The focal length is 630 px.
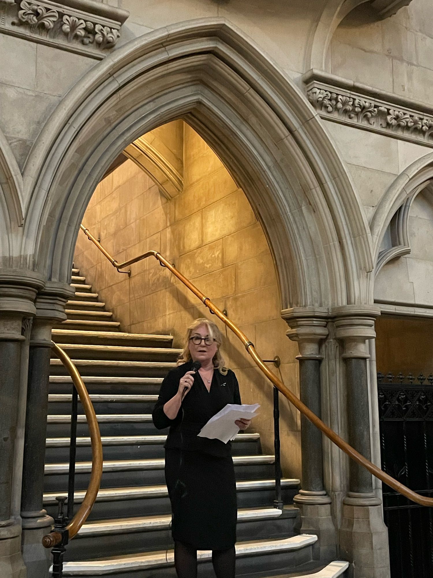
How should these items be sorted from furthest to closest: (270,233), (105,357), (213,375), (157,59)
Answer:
1. (105,357)
2. (270,233)
3. (157,59)
4. (213,375)

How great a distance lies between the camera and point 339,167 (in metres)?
3.98

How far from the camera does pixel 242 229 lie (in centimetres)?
489

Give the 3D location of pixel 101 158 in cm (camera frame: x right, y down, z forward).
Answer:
(-65, -73, 353)

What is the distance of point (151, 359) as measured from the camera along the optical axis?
5348 millimetres

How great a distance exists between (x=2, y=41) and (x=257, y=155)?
5.57ft

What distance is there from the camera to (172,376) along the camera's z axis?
2395 millimetres

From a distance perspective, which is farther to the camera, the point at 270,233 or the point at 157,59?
the point at 270,233

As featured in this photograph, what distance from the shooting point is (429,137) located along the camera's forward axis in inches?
176

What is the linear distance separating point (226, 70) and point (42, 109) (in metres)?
1.27

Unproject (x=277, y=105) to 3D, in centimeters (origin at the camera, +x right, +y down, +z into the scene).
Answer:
(38, -115, 392)

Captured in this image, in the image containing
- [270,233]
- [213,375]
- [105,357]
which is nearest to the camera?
[213,375]

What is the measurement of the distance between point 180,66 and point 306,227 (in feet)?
4.17

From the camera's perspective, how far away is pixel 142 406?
14.8ft

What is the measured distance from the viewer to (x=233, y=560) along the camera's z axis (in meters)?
2.32

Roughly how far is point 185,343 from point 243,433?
228cm

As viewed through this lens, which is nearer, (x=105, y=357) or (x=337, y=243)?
(x=337, y=243)

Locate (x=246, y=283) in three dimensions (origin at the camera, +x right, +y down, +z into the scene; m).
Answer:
(0.23, -0.04, 4.81)

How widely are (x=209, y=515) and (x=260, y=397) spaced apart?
234 cm

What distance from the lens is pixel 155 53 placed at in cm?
354

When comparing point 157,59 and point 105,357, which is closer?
point 157,59

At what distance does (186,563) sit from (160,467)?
1489 mm

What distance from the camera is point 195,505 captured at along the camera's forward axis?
225cm
